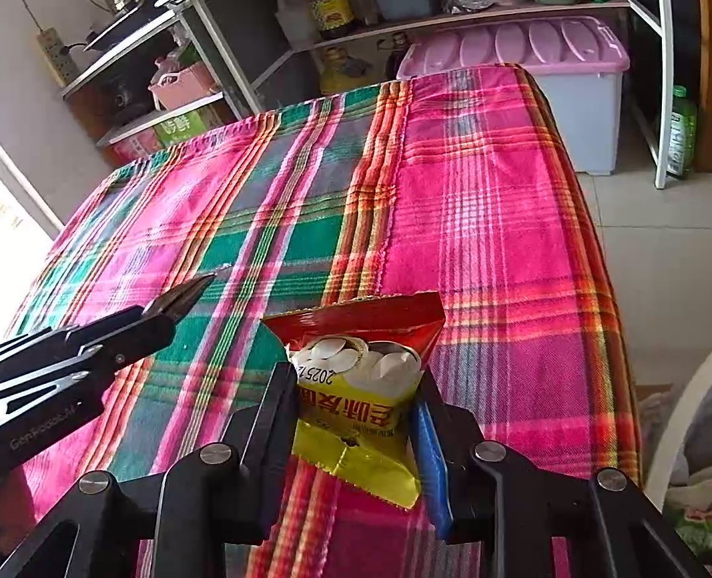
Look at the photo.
Q1. Point column 606, row 155: how much farther than point column 338, row 246? (in m)
A1. 0.57 m

Q2. How far away from the viewer does the pink-lidded storage box near column 551, row 59 sit? (in m)
A2. 0.70 m

Q3. how much behind point column 400, row 229 is point column 622, row 289
(in m)
A3. 0.46 m

Q4. Estimate depth: point column 448, row 57. (in m)
A4. 0.84 m

